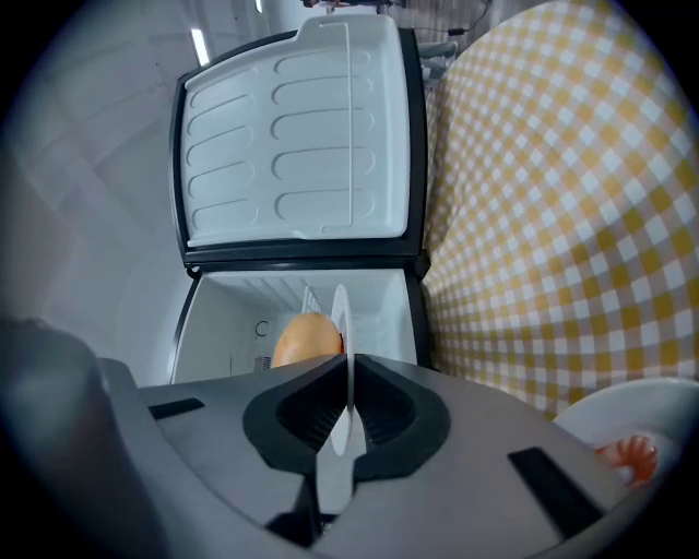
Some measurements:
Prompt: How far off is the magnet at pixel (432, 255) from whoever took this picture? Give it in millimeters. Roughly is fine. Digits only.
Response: No magnet in this image.

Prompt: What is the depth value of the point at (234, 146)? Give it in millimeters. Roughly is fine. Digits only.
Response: 187

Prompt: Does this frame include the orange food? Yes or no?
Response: Yes.

